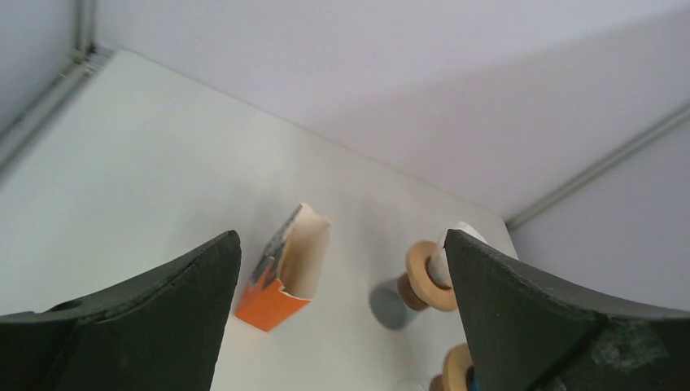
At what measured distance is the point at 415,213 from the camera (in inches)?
34.27

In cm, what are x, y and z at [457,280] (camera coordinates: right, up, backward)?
(4.3, -3.2, -13.4)

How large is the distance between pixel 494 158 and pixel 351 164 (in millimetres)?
389

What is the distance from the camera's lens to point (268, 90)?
2.481 ft

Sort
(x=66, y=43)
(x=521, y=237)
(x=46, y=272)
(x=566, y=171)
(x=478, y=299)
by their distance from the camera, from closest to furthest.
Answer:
(x=478, y=299) → (x=46, y=272) → (x=66, y=43) → (x=566, y=171) → (x=521, y=237)

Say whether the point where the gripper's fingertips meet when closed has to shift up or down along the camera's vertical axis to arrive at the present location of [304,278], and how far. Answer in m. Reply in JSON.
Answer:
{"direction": "down", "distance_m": 0.092}

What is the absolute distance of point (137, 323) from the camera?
0.249ft

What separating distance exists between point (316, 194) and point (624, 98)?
2.437ft

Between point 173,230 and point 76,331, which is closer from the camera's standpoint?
point 76,331

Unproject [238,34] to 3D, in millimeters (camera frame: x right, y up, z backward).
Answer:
(-209, 311, -667)

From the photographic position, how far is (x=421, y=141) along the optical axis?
2.874ft

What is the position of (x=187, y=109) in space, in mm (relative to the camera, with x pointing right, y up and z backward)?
(-308, 169, -672)

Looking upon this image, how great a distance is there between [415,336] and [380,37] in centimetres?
57.2

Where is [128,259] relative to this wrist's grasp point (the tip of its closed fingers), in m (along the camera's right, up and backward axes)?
(-0.289, -0.065, -0.312)

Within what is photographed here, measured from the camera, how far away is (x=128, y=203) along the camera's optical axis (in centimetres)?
50.5

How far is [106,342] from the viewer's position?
0.218 feet

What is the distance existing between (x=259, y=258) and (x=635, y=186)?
0.924 m

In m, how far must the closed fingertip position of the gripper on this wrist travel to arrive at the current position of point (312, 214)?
0.370

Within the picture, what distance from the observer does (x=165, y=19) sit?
25.24 inches

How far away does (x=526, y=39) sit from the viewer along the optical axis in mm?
689

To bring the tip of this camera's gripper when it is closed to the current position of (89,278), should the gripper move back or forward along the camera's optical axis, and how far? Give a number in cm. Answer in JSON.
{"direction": "forward", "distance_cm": 27.5}

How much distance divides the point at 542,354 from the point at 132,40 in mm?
818

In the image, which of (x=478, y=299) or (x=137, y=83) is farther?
(x=137, y=83)

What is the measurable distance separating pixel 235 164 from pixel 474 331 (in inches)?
23.83

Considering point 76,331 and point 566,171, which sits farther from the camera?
point 566,171

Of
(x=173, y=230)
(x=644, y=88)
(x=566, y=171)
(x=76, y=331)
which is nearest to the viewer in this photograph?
(x=76, y=331)

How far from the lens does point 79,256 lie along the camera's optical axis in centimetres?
43.3
